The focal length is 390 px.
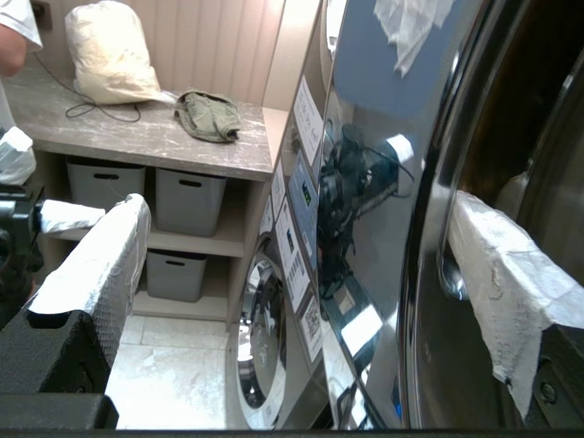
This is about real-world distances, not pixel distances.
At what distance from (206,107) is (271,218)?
54.2 cm

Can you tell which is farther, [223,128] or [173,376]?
[173,376]

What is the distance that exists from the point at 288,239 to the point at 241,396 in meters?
0.598

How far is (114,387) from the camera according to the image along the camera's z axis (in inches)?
57.74

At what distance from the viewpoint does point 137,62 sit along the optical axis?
133.3 cm

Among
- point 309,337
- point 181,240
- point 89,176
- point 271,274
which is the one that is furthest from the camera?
point 181,240

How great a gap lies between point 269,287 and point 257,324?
0.141m

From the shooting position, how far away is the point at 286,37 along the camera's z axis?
4.970 feet

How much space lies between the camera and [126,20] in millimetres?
1303

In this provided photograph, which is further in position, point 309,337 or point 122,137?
point 122,137

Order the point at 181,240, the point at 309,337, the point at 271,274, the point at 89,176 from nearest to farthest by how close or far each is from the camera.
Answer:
the point at 309,337, the point at 271,274, the point at 89,176, the point at 181,240

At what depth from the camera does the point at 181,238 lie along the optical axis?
1.530 metres

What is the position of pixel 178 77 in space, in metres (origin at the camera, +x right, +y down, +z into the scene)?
(-0.456, -0.567, 1.559)

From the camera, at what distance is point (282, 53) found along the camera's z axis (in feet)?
5.089

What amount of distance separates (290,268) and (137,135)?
733 mm

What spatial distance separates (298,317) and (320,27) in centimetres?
60.3

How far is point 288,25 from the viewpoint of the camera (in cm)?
148.7

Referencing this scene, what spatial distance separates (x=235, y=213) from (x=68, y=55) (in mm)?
881

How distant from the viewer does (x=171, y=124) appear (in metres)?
1.361

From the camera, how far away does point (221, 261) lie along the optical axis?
6.736 ft

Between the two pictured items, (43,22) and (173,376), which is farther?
(173,376)

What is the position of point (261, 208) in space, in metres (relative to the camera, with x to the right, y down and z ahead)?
(-0.106, -0.036, 1.331)

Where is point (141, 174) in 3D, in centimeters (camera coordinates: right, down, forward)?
(-52.4, -15.3, 134.1)
